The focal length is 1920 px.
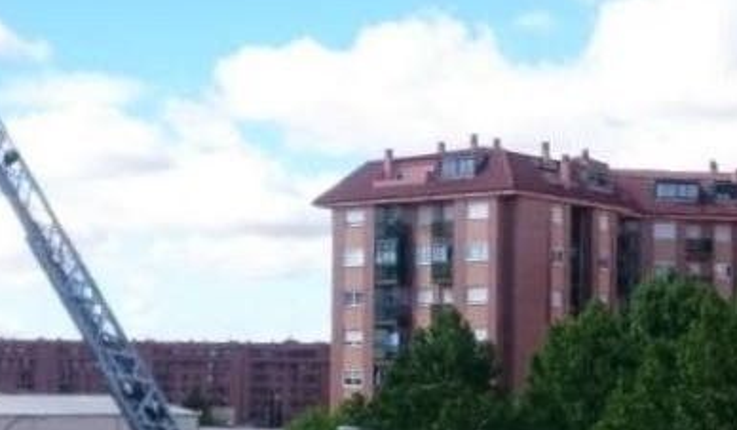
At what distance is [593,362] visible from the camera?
2550 inches

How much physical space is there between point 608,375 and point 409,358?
7103 mm

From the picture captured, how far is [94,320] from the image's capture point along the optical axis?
2712cm

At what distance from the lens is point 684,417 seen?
46.4 meters

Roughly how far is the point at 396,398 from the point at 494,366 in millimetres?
12146

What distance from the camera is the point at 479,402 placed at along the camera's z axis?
52.7m

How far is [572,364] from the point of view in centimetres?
6455

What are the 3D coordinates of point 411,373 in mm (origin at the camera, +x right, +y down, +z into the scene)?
(1331, 4935, 59479)

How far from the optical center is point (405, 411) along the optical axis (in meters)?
52.7

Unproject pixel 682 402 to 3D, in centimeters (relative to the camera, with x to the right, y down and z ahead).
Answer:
(765, 456, 4666)

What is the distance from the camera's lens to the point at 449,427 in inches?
2028

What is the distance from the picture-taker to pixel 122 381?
27.1 metres

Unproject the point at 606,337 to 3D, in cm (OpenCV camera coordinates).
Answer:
(810, 417, 6520)

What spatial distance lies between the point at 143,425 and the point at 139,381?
0.62m

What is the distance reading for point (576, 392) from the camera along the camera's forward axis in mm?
63755
